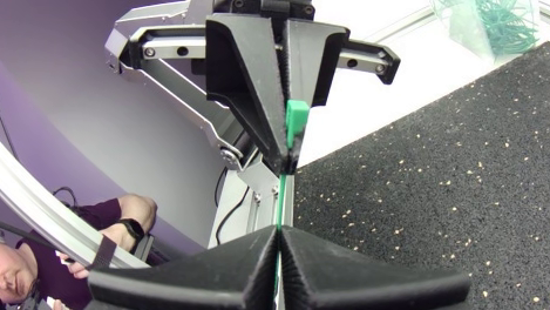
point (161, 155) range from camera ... 161.1 cm
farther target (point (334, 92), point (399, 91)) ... point (334, 92)
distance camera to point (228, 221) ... 55.9 cm
